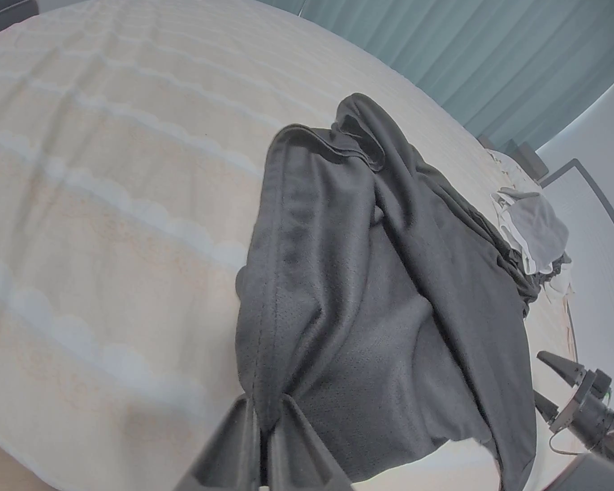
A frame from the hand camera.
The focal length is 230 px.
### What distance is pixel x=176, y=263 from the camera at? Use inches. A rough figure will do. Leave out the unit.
4

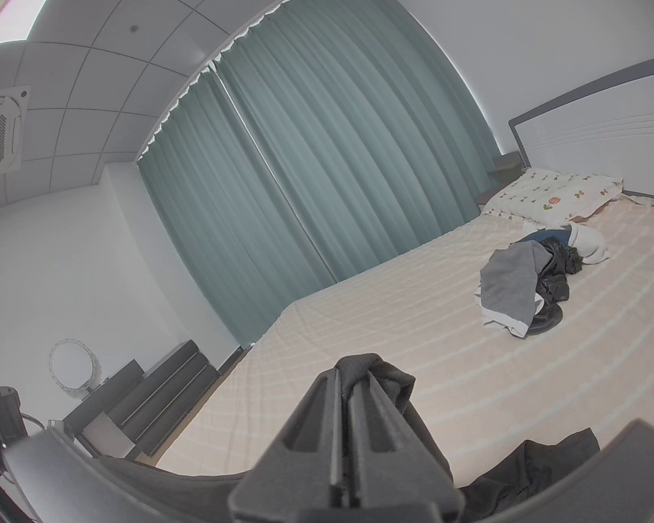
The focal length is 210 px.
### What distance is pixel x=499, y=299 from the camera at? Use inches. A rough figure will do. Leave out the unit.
17

